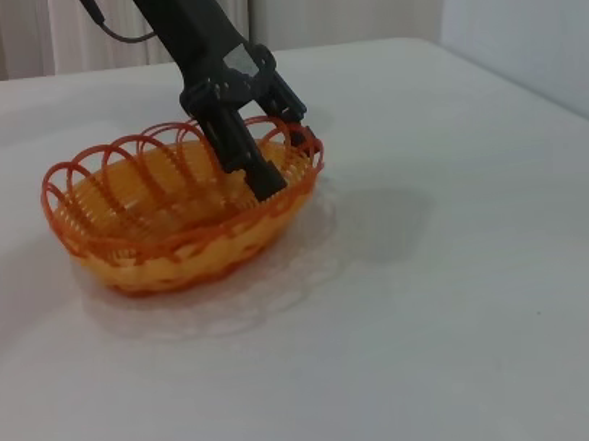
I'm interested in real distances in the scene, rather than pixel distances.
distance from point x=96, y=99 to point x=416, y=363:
42.5 centimeters
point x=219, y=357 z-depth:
40.1 centimeters
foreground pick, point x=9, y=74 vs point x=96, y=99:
point x=96, y=99
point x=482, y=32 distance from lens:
80.0 centimeters
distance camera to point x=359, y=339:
41.3 centimeters
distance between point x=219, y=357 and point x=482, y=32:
50.6 centimeters
